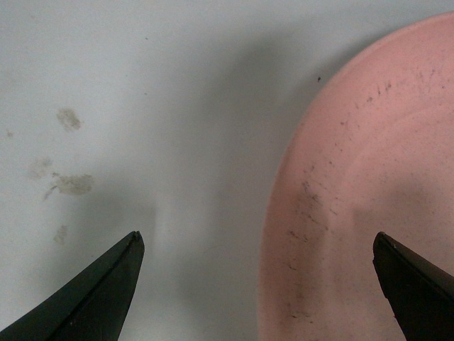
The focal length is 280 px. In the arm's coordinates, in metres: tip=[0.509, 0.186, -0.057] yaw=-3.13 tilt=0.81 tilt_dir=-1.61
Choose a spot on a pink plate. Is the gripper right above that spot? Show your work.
Pink plate: at (366, 170)
Going straight down, the gripper lands at: (244, 237)
Gap right in the image ≈ 0.052 m
Gap up in the image ≈ 0.029 m
Image right, in the arm's axes = (cos(yaw), sin(yaw)) = (cos(-3.13), sin(-3.13)) = (-1.000, -0.012)
Image up, in the arm's axes = (-sin(yaw), cos(yaw)) = (0.012, -1.000)
Move = gap right * image right + gap up * image up = 0.052 * (-1.000, -0.012) + 0.029 * (0.012, -1.000) = (-0.052, -0.030) m
Goal = tip + move = (0.509, 0.186) + (-0.052, -0.030) = (0.457, 0.156) m
Length of the move = sqrt((-0.052)^2 + (-0.030)^2) = 0.060 m
Lined up (within 0.02 m)? 0.060 >= 0.02, so no
